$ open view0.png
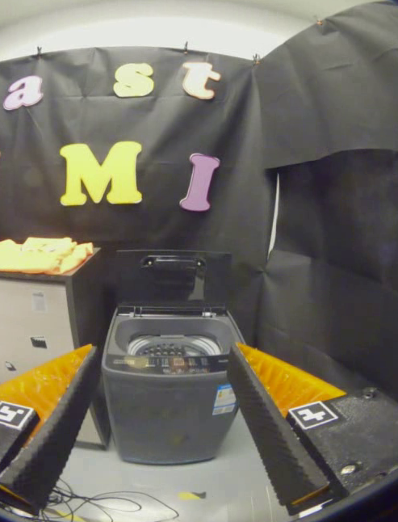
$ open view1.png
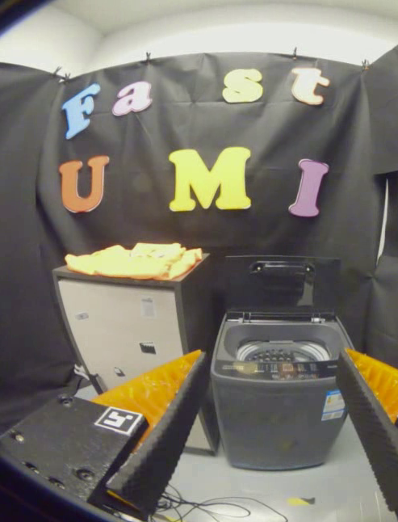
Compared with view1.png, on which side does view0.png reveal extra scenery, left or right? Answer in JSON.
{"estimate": "right"}
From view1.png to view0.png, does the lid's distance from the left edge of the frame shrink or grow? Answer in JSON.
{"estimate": "shrink"}
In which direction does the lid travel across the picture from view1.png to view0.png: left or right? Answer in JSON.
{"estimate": "left"}
